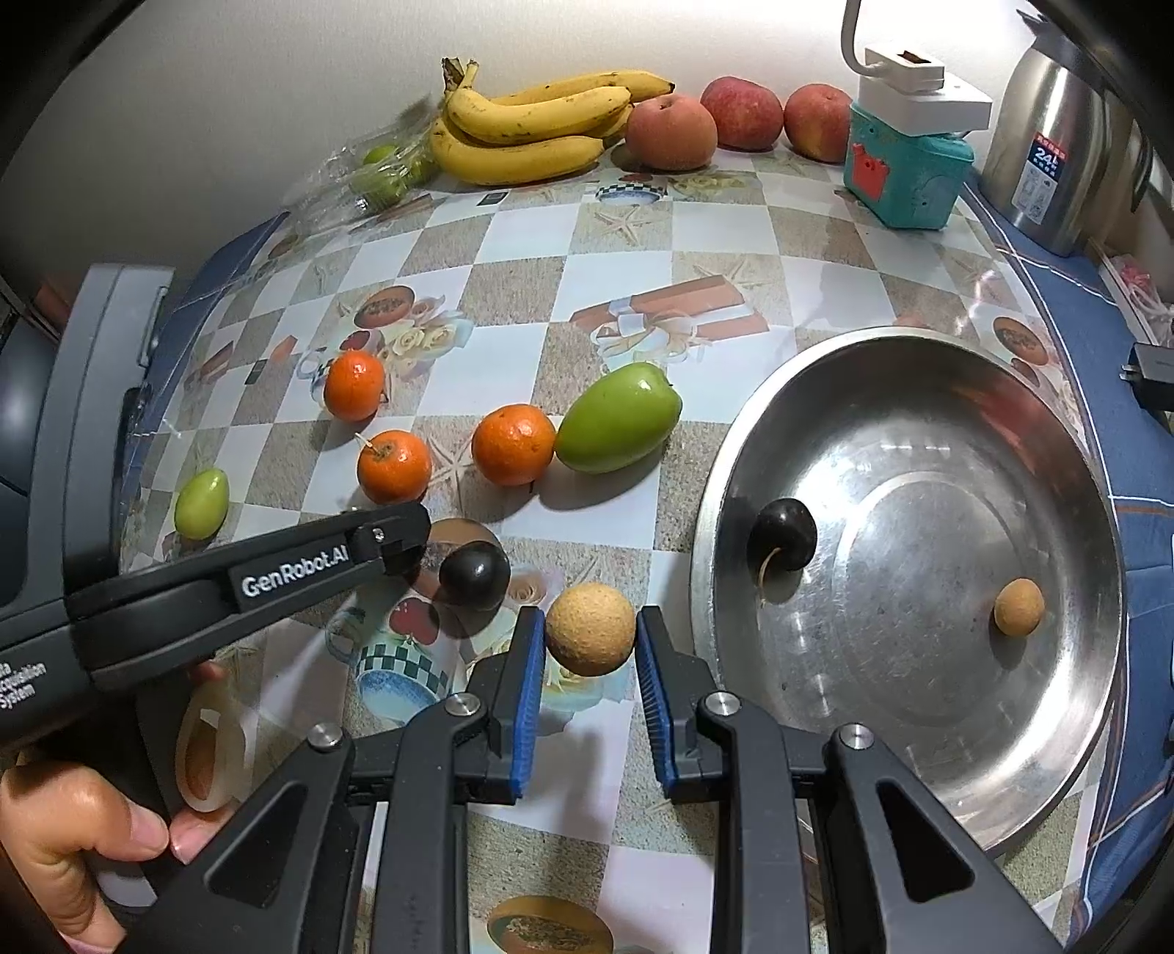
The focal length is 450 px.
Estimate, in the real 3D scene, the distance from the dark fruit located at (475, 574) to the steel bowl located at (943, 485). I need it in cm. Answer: 21.8 cm
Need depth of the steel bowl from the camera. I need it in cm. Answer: 16.5 cm
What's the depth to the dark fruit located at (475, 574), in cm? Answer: 17.3 cm
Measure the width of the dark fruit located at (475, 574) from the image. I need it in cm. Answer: 2.9 cm
